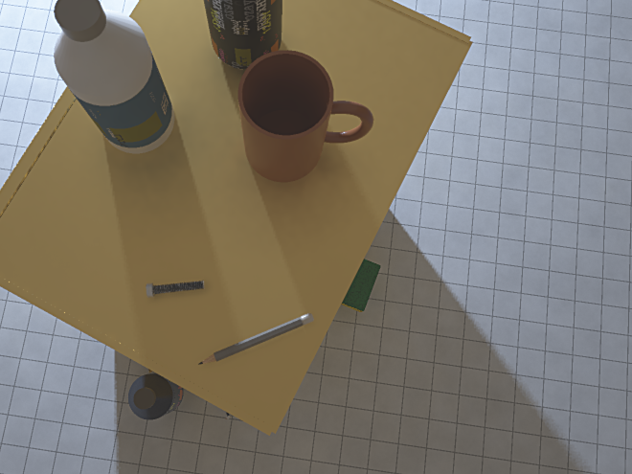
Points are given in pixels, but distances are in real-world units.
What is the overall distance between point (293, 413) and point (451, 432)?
0.265m

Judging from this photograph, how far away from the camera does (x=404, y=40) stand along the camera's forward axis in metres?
0.577

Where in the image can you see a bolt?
[172,287]

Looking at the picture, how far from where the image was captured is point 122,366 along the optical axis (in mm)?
1005

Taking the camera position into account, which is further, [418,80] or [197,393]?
[418,80]

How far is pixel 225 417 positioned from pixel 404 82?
65.6 centimetres

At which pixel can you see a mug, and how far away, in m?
(291,108), 0.546 m

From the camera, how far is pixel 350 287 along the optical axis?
40.58 inches

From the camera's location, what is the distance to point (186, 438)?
3.247ft

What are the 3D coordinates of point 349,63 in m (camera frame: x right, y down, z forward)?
(0.031, -0.163, 0.568)

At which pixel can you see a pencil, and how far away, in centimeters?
(259, 338), 50.4 centimeters

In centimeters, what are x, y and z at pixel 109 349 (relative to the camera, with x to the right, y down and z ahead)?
(-35.4, 19.4, 100.9)

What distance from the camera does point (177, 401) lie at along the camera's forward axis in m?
0.952

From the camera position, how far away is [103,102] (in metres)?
0.429

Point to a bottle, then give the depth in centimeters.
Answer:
(154, 396), 85.1 centimeters

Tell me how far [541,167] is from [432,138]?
204 millimetres

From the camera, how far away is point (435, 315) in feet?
3.482

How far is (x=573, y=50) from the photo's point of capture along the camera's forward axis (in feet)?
3.884

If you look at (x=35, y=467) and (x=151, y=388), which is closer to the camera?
(x=151, y=388)

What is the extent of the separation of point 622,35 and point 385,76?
2.788 feet

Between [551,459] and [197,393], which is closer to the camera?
[197,393]
